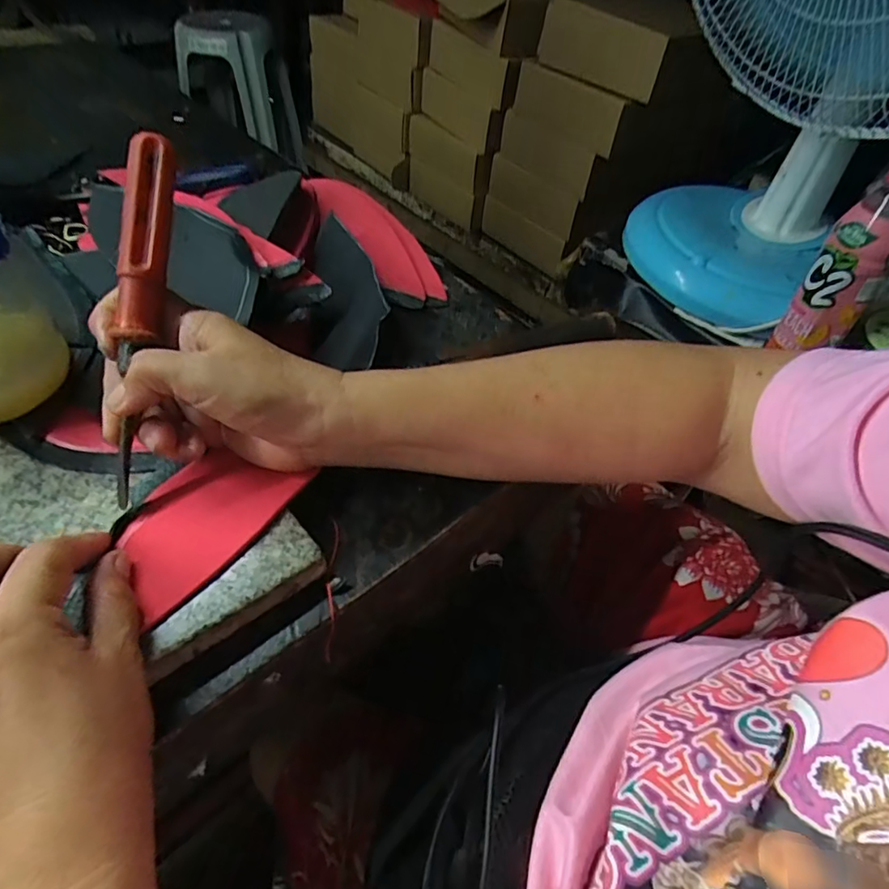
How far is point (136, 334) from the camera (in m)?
0.254
